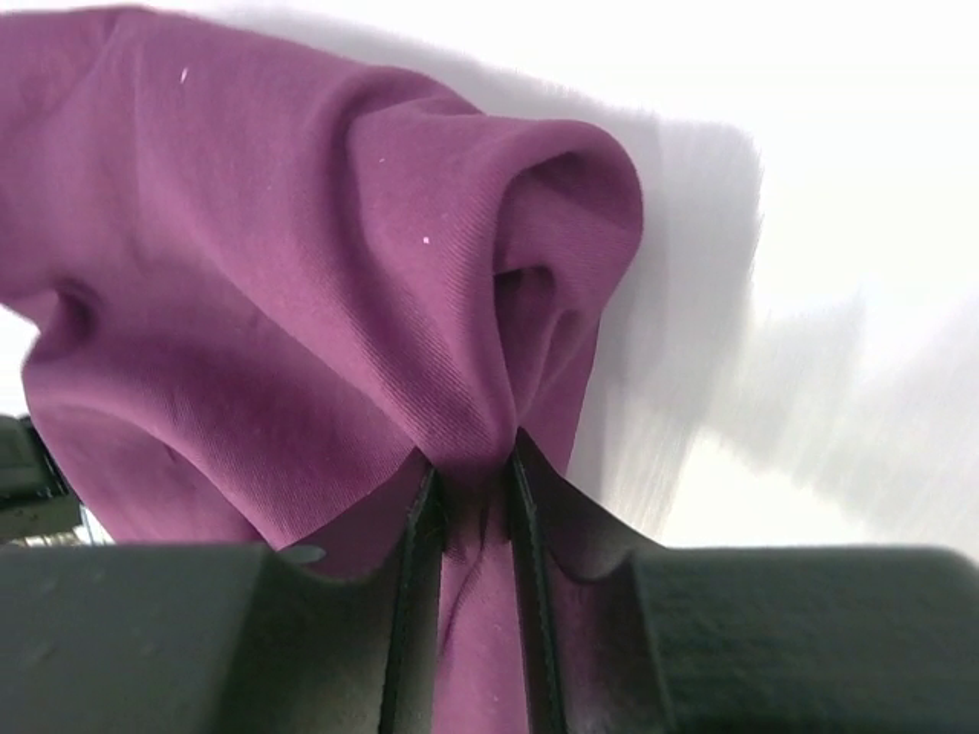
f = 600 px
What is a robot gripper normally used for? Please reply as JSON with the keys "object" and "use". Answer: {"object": "robot gripper", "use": "grasping and holding objects"}
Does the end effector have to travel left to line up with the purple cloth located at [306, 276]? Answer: yep
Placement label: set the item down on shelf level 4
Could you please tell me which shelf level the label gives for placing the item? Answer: The label says the item should go on shelf level 4.
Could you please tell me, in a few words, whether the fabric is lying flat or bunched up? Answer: Bunched up and folded
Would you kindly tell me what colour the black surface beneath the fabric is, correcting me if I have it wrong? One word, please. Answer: White
